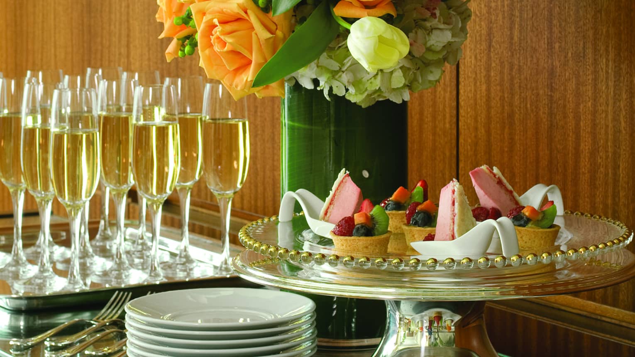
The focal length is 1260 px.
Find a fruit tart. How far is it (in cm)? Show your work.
Position in the image: (362, 232)
Edges: (333, 241), (387, 225)
Apparent size = sqrt((387 - 333)^2 + (241 - 225)^2) = 56 px
Real size: about 4.9 cm
Distance from the camera = focal length * real size / apparent size = 1260 * 4.9 / 56 = 110.2 cm
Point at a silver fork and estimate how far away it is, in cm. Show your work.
Position in the image: (100, 316)
Edges: (11, 349), (130, 296)
Apparent size = sqrt((130 - 11)^2 + (349 - 296)^2) = 130 px
Real size: about 14.1 cm
Distance from the camera = focal length * real size / apparent size = 1260 * 14.1 / 130 = 136.7 cm
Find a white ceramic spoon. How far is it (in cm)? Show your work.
Position in the image: (472, 242)
Edges: (418, 251), (516, 234)
Apparent size = sqrt((516 - 418)^2 + (251 - 234)^2) = 99 px
Real size: about 8.0 cm
Distance from the camera = focal length * real size / apparent size = 1260 * 8.0 / 99 = 101.8 cm
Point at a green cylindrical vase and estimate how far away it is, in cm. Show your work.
Position in the image: (318, 169)
Edges: (335, 95), (354, 347)
Apparent size = sqrt((354 - 335)^2 + (347 - 95)^2) = 253 px
Real size: about 25.6 cm
Distance from the camera = focal length * real size / apparent size = 1260 * 25.6 / 253 = 127.5 cm
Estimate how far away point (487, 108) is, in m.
1.501
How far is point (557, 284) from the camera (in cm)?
98.9
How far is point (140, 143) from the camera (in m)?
1.481
